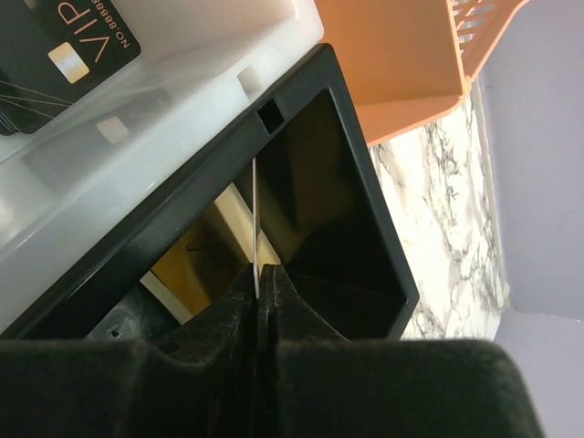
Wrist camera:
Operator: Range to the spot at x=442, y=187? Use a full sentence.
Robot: The spot at x=442, y=187 is at a depth of 394 mm.
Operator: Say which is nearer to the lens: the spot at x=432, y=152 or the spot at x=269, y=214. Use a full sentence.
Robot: For the spot at x=432, y=152 versus the spot at x=269, y=214, closer to the camera is the spot at x=269, y=214.
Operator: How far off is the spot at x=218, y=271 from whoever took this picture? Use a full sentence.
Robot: Seen from the camera, the spot at x=218, y=271 lies at a depth of 180 mm.
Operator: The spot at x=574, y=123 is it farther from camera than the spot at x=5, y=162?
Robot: Yes
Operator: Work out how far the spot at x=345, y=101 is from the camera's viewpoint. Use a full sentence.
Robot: The spot at x=345, y=101 appears at a camera distance of 122 mm.
